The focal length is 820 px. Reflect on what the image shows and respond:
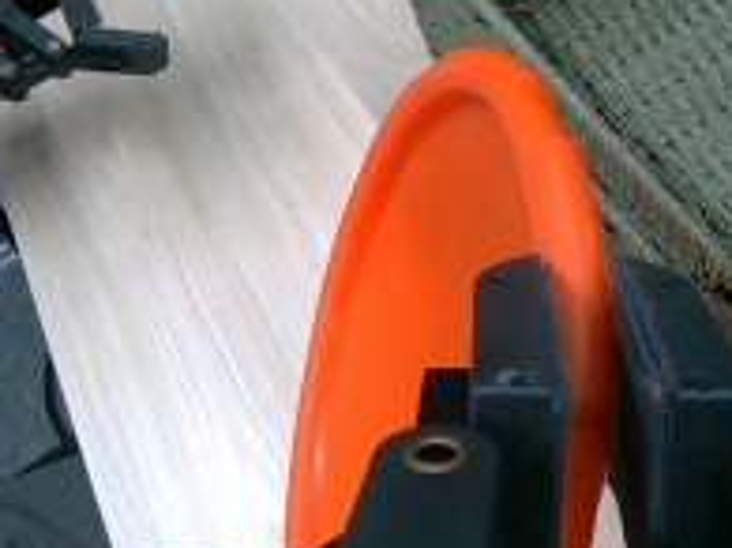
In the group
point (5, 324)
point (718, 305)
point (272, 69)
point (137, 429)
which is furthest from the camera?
point (5, 324)

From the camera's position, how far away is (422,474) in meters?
0.067

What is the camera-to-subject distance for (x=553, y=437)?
73 millimetres

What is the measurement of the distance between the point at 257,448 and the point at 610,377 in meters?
0.314

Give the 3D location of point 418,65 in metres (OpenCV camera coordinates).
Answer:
(0.031, -0.118, 0.463)

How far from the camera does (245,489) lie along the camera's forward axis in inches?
14.90

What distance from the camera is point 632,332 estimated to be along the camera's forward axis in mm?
84

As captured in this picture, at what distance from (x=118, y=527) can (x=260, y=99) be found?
0.245 m

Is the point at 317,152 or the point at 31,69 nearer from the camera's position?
the point at 31,69

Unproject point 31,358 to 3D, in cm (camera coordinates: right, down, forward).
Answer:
(-52.8, 13.5, 141.1)

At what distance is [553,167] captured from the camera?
11.4cm

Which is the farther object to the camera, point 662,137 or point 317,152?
point 317,152

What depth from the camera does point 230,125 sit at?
0.490 metres

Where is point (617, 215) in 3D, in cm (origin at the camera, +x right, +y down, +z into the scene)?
(9.3, -2.1, 29.1)

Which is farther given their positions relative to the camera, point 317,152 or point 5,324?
point 5,324

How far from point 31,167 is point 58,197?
3.6 centimetres

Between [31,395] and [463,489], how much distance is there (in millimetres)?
1421

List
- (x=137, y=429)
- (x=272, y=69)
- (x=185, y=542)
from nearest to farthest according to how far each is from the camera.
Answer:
(x=185, y=542) < (x=137, y=429) < (x=272, y=69)

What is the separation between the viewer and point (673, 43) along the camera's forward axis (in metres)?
0.404

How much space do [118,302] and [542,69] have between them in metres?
0.273

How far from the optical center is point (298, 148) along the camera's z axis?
464 millimetres

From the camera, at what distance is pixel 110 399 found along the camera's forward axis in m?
0.426
